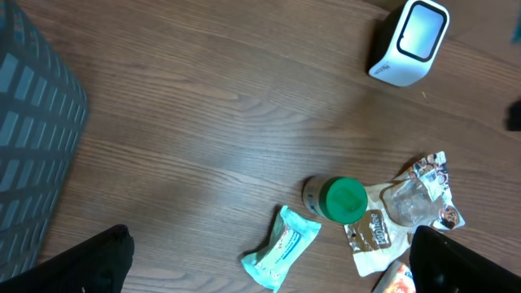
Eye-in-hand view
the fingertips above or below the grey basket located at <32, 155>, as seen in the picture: below
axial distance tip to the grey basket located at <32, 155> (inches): 6.0
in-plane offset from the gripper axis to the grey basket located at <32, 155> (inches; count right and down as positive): (-8.7, 1.8)
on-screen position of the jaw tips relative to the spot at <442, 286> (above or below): above
